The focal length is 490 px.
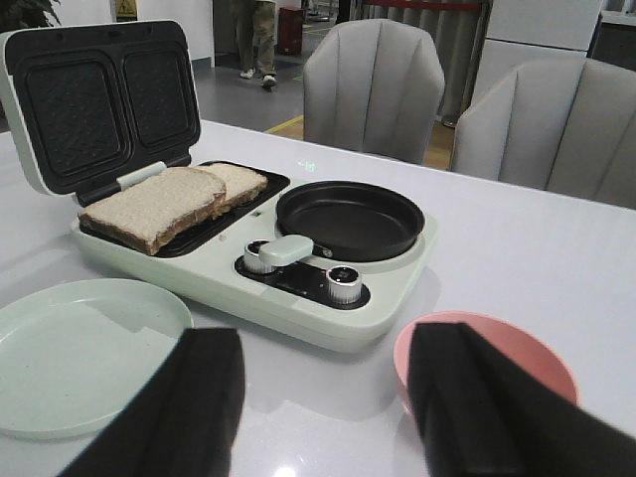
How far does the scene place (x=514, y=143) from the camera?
124.6cm

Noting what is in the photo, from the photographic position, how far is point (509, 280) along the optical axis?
0.582m

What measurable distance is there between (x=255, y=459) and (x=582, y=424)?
32.6cm

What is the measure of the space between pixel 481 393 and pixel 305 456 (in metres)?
0.308

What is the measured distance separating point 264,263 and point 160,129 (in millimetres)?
324

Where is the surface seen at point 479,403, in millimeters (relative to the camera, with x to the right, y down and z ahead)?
(27, 30, 83)

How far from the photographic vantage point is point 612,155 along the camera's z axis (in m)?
1.142

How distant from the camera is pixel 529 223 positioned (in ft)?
2.387

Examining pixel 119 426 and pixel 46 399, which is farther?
pixel 46 399

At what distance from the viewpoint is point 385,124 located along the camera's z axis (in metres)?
1.792

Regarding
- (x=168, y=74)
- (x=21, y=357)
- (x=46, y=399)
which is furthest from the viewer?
(x=168, y=74)

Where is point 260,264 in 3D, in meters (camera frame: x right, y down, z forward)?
(-0.050, 0.035, 0.446)

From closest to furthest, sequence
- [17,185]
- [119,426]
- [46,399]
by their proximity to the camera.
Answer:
[119,426]
[46,399]
[17,185]

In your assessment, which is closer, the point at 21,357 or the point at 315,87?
the point at 21,357

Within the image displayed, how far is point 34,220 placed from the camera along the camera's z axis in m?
0.641

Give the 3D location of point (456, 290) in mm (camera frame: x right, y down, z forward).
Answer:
(160, 72, 557)

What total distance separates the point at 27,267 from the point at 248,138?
0.526 metres

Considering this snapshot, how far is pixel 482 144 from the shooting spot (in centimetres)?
123.3

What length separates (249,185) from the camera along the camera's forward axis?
0.606 m

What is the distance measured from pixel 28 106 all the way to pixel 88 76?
0.084 m

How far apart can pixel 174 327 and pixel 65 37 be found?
311mm

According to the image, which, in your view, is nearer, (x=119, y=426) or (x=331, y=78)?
(x=119, y=426)

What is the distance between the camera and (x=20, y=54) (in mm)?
458
